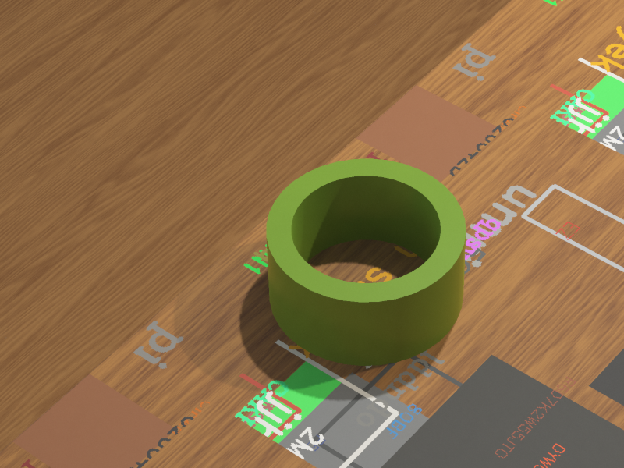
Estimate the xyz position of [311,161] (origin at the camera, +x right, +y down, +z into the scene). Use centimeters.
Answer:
(0.0, -8.0, 249.1)

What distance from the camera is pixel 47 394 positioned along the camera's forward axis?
2266 mm

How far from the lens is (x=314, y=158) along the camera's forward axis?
8.185 feet

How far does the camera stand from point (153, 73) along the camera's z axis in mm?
2598

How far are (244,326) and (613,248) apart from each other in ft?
0.662

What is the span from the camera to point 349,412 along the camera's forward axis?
1.120m

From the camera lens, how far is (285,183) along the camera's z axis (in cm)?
246.8

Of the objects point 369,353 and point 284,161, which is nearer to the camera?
point 369,353

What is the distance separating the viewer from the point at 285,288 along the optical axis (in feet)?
3.710

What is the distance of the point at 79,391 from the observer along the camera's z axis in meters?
1.133

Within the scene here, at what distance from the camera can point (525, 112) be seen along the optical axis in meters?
1.269

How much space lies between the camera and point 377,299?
1.108 meters

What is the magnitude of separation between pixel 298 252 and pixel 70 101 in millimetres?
1427

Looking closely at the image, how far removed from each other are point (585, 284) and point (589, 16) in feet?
0.705

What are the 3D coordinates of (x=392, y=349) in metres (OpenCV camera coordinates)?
(0.041, 0.058, 1.135)

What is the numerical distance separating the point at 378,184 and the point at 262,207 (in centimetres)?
127.5

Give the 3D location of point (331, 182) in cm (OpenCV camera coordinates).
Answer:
(1.0, -2.7, 116.5)

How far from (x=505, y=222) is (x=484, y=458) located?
0.529 feet

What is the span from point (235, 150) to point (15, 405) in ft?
1.381
